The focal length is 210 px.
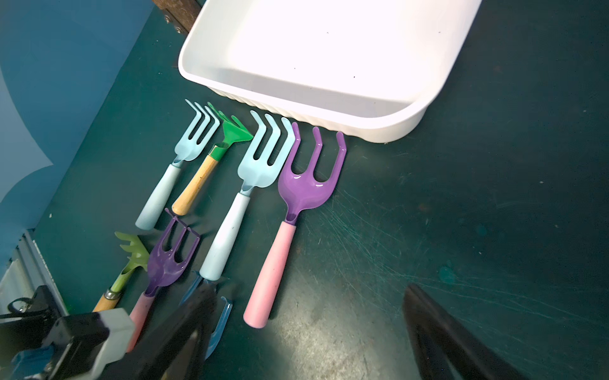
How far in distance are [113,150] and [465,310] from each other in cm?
65.3

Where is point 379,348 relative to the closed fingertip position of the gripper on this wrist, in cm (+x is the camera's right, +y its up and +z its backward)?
(6.8, -8.7, -9.5)

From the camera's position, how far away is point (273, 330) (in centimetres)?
23.0

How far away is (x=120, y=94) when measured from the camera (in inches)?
21.22

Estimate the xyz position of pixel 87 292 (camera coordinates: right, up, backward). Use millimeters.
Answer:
(-377, -179, -374)

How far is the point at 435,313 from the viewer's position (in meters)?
0.078

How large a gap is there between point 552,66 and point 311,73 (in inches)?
9.60

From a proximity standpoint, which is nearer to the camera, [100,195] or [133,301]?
[133,301]

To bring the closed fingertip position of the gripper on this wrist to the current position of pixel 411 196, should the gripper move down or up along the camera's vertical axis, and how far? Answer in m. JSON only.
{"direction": "up", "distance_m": 0.039}

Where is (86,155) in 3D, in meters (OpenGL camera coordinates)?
(-0.531, 0.065, -0.523)

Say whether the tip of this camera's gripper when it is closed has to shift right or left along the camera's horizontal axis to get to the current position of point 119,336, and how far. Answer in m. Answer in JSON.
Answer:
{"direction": "left", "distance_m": 0.158}

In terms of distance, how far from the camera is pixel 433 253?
0.194m

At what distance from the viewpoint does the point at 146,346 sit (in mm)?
67

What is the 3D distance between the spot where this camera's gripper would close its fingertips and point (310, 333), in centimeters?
15.0

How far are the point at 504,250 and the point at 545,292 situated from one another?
1.32 inches

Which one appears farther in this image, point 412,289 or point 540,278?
point 540,278

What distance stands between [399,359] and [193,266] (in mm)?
263

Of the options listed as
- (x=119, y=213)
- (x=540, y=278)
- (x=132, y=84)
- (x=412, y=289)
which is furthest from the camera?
(x=132, y=84)

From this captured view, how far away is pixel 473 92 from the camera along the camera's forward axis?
0.704ft

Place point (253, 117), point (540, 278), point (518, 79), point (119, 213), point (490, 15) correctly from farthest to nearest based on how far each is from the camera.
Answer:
point (119, 213), point (253, 117), point (490, 15), point (518, 79), point (540, 278)

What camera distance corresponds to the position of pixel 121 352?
0.615 ft

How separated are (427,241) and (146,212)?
38.4cm

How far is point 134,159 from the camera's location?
0.431m

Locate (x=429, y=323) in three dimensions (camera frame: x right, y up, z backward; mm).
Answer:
(47, -48, -78)

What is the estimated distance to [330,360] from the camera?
202mm

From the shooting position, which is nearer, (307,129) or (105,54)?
(307,129)

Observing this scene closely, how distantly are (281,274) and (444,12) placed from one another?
1.088 feet
